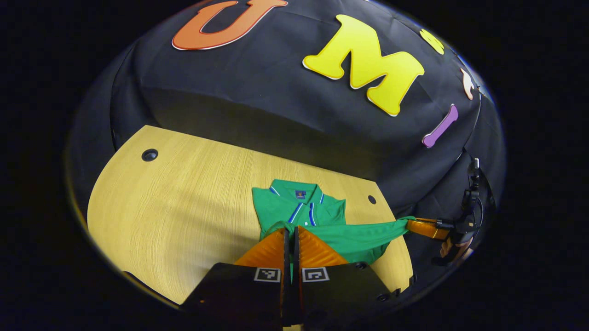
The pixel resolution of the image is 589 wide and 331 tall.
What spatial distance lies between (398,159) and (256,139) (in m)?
0.570

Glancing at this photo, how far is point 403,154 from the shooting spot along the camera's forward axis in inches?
19.49

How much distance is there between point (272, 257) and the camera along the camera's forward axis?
0.085 metres

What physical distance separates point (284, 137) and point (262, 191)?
7.07 inches

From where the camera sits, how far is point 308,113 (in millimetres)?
351

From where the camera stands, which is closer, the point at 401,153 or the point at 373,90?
the point at 373,90

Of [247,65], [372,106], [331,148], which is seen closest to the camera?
[247,65]

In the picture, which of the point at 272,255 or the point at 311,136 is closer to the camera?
the point at 272,255

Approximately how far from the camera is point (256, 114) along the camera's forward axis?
1.107 ft

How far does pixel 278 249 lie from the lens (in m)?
0.097

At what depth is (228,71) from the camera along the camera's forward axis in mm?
243

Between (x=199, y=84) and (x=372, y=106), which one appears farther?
(x=372, y=106)

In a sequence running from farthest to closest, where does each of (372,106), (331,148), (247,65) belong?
(331,148)
(372,106)
(247,65)

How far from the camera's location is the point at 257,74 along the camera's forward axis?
0.261 m

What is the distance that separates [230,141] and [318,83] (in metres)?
0.289

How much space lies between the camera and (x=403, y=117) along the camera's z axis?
36.6 cm

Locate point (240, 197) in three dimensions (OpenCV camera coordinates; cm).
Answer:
(-12.7, 7.9, 33.5)

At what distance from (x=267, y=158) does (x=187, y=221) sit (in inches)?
12.60

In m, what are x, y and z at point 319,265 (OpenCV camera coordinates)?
(0.017, 0.072, 0.075)

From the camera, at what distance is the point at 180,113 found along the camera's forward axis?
0.284 m

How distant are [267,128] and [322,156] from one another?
0.666 ft

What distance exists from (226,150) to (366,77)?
47.1 centimetres

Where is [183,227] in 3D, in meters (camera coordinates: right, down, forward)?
(-0.224, 0.137, 0.215)
